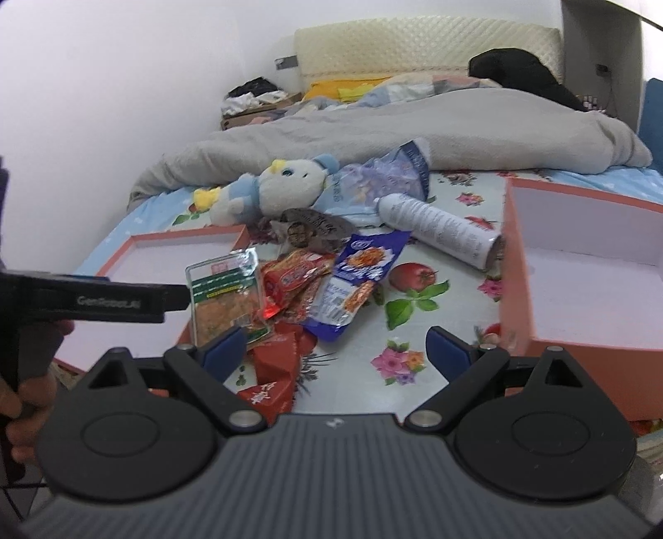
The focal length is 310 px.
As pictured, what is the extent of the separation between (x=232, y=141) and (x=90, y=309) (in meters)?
0.800

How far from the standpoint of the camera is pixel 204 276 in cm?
38.8

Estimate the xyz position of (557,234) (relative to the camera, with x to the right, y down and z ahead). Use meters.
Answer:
(0.346, -0.035, 0.391)

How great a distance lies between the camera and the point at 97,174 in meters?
0.975

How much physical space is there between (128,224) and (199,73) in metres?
1.313

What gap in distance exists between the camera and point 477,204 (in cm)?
54.7

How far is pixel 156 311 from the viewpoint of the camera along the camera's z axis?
0.152m

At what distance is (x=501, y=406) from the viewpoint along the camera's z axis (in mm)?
55

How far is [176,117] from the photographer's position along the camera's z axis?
140.7cm

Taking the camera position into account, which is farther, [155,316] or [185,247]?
[185,247]

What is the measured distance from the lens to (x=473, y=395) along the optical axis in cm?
6.3

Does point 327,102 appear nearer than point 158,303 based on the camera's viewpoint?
No

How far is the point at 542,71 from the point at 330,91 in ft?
3.860

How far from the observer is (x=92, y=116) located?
2.893 ft

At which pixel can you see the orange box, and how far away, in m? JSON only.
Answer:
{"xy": [580, 307], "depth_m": 0.311}

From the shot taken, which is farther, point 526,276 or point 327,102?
point 327,102

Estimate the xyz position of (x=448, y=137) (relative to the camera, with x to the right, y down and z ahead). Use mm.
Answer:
(263, -281, 657)

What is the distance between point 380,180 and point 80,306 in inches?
19.43
